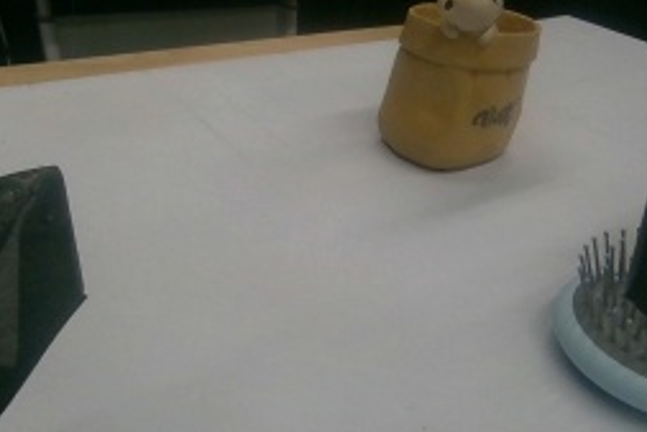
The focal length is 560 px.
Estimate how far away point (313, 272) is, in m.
0.235
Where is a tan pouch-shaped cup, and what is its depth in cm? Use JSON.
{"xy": [448, 95], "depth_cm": 29.4}
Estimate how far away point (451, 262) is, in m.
0.249
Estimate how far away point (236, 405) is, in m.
0.176
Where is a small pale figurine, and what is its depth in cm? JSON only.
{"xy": [471, 1], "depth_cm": 26.2}
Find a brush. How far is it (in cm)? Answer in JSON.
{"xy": [617, 343], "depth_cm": 19.0}
